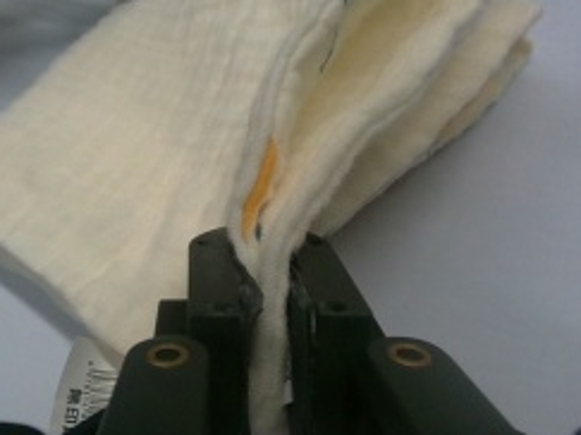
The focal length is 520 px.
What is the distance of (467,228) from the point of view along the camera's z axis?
0.14 m

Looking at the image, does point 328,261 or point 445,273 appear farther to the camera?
point 445,273

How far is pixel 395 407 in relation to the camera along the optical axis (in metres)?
0.06

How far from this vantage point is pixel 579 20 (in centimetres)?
17.3

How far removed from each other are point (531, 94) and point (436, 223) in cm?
5.0

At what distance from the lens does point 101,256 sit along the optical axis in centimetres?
14.2

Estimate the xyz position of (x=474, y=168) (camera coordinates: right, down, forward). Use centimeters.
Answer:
(5.0, -1.3, 15.3)

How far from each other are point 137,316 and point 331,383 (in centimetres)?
6.0

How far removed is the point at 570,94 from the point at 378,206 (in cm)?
6.5

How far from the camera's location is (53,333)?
5.80 inches

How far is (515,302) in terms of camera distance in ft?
0.43

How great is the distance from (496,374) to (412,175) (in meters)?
0.05

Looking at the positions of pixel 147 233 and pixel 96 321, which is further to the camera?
pixel 147 233

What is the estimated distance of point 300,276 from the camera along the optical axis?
0.09 meters

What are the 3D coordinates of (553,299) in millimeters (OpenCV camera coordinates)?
(61, 20, 132)

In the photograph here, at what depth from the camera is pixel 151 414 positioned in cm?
5.8

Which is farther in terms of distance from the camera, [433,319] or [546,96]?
[546,96]
